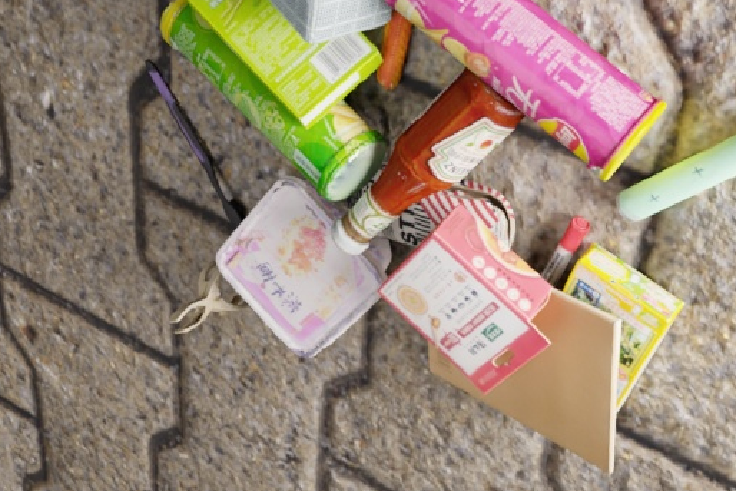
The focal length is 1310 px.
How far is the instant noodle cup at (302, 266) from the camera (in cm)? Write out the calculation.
Edge pixels: (247, 214), (362, 317)
True size ≈ 14.2 cm
Size in pixels = √((362 - 247)² + (317 - 214)²) = 154 px
Distance from the camera = focal length × true size / size in pixels = 1310 × 14.2 / 154 = 120.8 cm
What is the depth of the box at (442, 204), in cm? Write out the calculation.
Edge pixels: (382, 232), (518, 233)
True size ≈ 11.3 cm
Size in pixels = √((518 - 382)² + (233 - 232)²) = 136 px
Distance from the camera = focal length × true size / size in pixels = 1310 × 11.3 / 136 = 108.8 cm
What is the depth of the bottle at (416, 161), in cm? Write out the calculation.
Edge pixels: (341, 249), (498, 93)
True size ≈ 17.5 cm
Size in pixels = √((498 - 341)² + (249 - 93)²) = 221 px
Distance from the camera = focal length × true size / size in pixels = 1310 × 17.5 / 221 = 103.7 cm
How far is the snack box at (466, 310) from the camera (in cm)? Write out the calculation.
Edge pixels: (419, 244), (534, 357)
True size ≈ 13.1 cm
Size in pixels = √((534 - 419)² + (357 - 244)²) = 161 px
Distance from the camera = focal length × true size / size in pixels = 1310 × 13.1 / 161 = 106.6 cm
